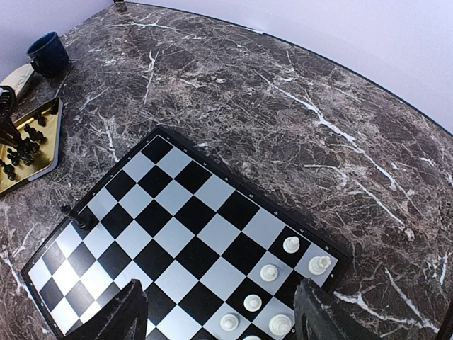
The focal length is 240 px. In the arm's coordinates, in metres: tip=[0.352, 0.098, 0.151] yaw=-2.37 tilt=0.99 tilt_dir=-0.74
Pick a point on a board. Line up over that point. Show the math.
Board: at (181, 227)
Spot straight below the gripper: (232, 298)
Error right in the image ≈ -0.050 m
Error up in the image ≈ 0.070 m
Image right, in the arm's axes = (cos(yaw), sin(yaw)) = (cos(-2.37), sin(-2.37)) = (-0.717, -0.697)
Image up, in the arm's axes = (-sin(yaw), cos(yaw)) = (0.697, -0.717)
Move = error right × image right + error up × image up = -0.050 × (-0.717, -0.697) + 0.070 × (0.697, -0.717) = (0.085, -0.015) m
New position = tip + move = (0.352, 0.098) + (0.085, -0.015) = (0.437, 0.083) m
Distance to move = √(0.085² + (-0.015)²) = 0.086 m
Already lined up (within 0.02 m)? 0.086 ≥ 0.02, so no
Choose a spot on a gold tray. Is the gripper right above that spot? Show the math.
Gold tray: at (46, 159)
Spot straight below the gripper: (232, 298)
Error right in the image ≈ -0.301 m
Error up in the image ≈ 0.181 m
Image right, in the arm's axes = (cos(yaw), sin(yaw)) = (cos(-2.37), sin(-2.37)) = (-0.717, -0.697)
Image up, in the arm's axes = (-sin(yaw), cos(yaw)) = (0.697, -0.717)
Move = error right × image right + error up × image up = -0.301 × (-0.717, -0.697) + 0.181 × (0.697, -0.717) = (0.342, 0.080) m
New position = tip + move = (0.352, 0.098) + (0.342, 0.080) = (0.694, 0.178) m
Distance to move = √(0.342² + 0.080²) = 0.351 m
Lined up (within 0.02 m)? 0.351 ≥ 0.02, so no
